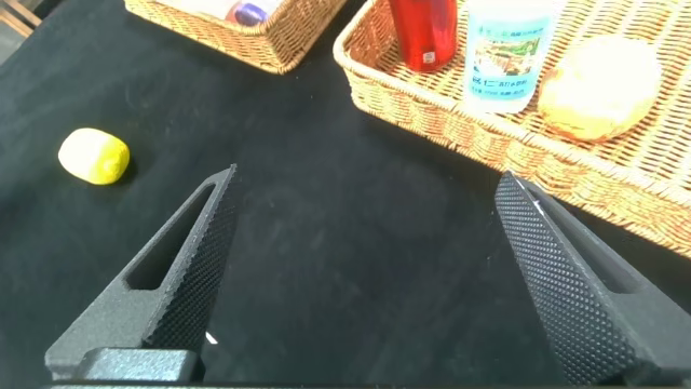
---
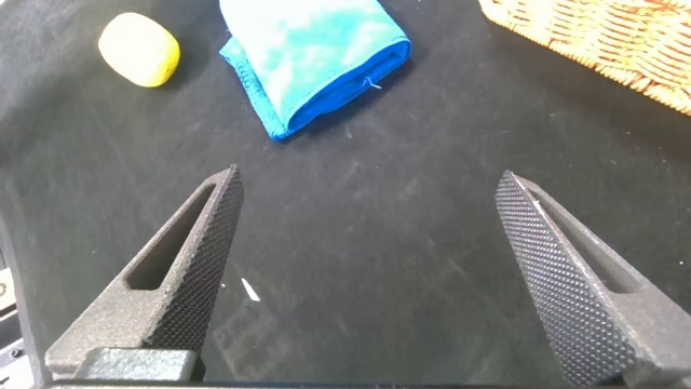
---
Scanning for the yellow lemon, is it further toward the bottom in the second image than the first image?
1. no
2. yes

1

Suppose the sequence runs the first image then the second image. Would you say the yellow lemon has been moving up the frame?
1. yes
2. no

1

